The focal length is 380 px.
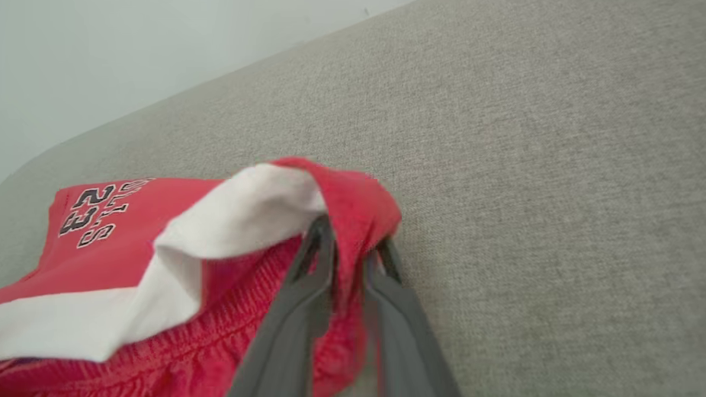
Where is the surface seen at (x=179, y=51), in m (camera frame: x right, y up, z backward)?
(-0.300, 0.253, -0.621)

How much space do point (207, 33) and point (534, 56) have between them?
56.5 cm

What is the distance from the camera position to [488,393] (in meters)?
0.105

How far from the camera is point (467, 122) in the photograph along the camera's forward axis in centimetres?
16.9

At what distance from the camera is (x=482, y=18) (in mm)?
226

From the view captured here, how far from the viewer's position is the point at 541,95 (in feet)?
0.530

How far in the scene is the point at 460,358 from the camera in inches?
4.46

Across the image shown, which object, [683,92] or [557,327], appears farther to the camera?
[683,92]

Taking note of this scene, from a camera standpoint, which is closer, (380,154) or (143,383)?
(143,383)

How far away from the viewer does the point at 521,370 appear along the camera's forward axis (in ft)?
0.345

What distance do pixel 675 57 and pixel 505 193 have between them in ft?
0.312

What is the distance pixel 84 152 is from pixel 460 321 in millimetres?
406

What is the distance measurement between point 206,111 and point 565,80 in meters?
0.256

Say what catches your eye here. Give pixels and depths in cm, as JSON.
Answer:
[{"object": "garment", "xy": [117, 280], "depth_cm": 15.0}]

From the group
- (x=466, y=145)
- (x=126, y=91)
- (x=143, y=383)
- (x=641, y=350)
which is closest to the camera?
(x=641, y=350)

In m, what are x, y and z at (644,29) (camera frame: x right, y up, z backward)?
(0.134, 0.078, -0.164)

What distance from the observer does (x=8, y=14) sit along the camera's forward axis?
0.581 meters

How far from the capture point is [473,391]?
10.7 centimetres
